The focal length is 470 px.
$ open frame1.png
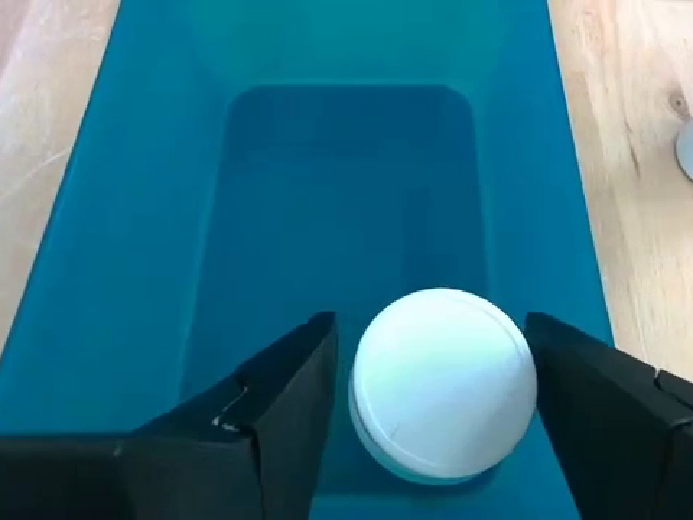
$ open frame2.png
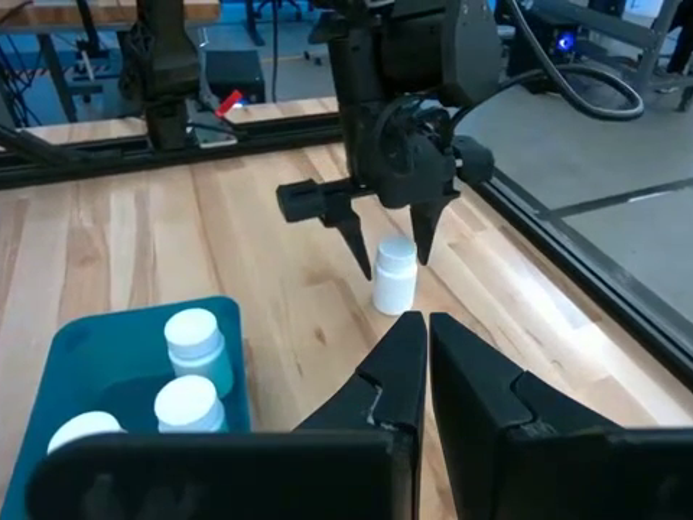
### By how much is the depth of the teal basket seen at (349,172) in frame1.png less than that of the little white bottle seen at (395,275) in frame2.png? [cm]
23.5 cm

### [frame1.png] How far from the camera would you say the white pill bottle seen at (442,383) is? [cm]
around 8.8 cm

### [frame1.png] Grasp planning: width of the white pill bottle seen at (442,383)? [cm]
around 3.5 cm

